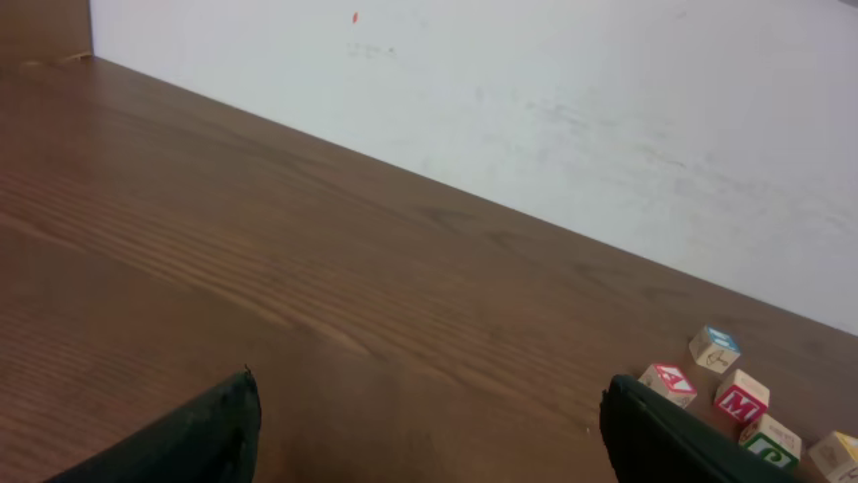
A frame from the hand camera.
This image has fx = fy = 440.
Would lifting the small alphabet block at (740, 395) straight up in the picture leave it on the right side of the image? Yes
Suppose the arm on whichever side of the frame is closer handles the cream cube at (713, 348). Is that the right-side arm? Yes
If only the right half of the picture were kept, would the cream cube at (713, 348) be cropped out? No
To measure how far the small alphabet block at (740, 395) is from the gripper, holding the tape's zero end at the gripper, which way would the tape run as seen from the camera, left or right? Right
